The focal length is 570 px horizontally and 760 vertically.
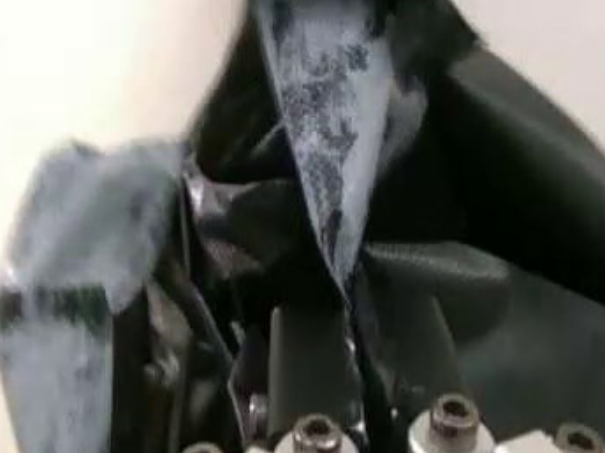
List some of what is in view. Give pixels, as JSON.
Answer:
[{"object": "garbage bag", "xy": [324, 115]}]

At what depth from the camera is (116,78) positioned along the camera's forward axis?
36.3 centimetres

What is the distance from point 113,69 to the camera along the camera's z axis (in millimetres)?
363

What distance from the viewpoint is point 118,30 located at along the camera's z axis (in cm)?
35.8

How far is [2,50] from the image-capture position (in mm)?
387
